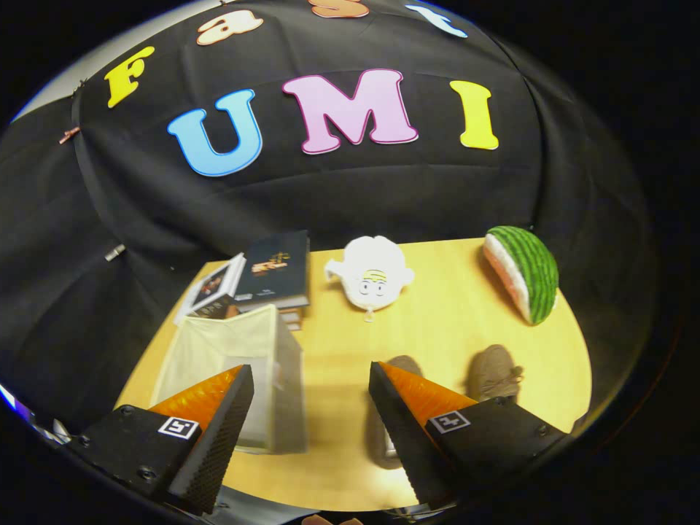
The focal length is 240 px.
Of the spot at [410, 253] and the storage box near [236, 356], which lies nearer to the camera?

The storage box near [236, 356]

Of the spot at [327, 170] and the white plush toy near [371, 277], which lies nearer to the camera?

The white plush toy near [371, 277]

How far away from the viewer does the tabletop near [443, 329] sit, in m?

0.455 m

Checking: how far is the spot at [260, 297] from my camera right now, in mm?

445 mm

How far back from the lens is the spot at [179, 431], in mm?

48 mm

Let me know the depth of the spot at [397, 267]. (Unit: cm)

51.7 cm

